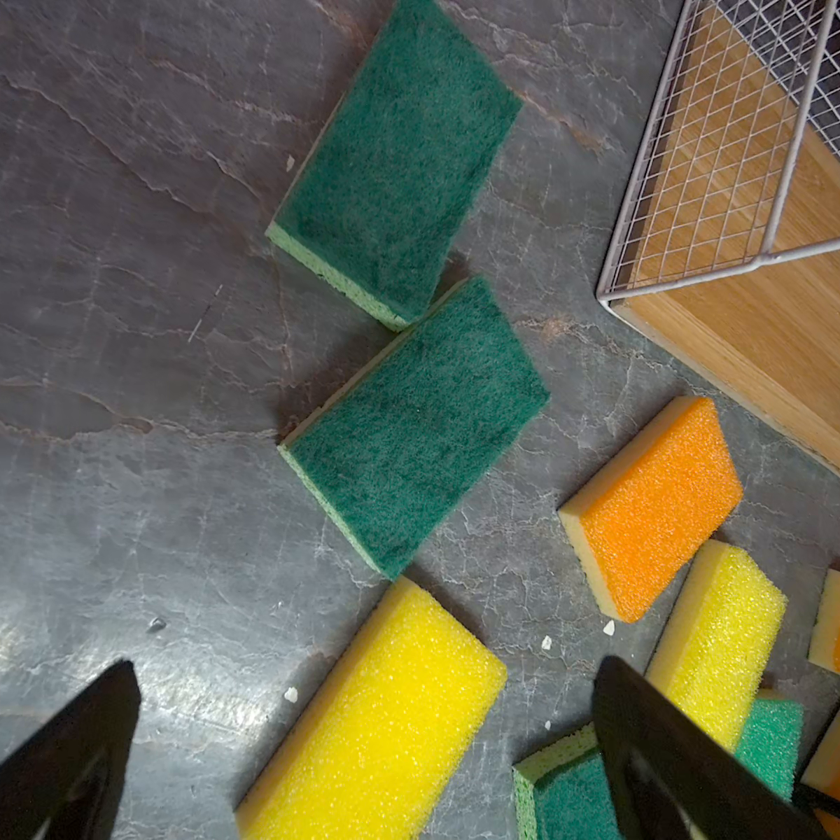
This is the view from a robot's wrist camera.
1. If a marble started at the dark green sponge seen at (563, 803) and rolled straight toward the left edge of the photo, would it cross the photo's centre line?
Yes
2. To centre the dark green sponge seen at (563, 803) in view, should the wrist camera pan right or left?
Right
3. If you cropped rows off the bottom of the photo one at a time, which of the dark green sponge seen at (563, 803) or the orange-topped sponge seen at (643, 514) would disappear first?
The dark green sponge
